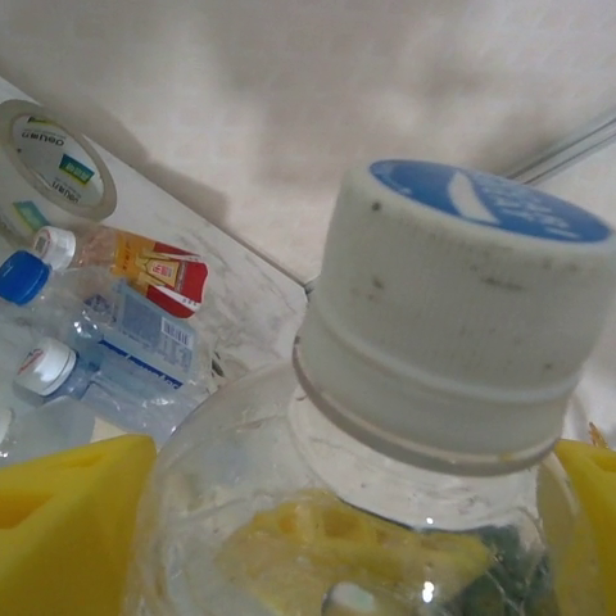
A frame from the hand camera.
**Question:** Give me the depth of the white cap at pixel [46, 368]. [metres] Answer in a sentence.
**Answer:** Looking through the camera, the white cap at pixel [46, 368] is about 0.291 m away.

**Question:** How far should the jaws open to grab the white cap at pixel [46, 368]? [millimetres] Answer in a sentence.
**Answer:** A grasp on the white cap at pixel [46, 368] requires a jaw opening of about 27 mm.

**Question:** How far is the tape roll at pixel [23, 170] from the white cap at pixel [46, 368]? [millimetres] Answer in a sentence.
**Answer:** Going straight from the tape roll at pixel [23, 170] to the white cap at pixel [46, 368] covers 144 mm.

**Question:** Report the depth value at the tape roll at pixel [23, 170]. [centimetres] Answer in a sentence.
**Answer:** Relative to the camera, the tape roll at pixel [23, 170] sits at a depth of 33.7 cm.

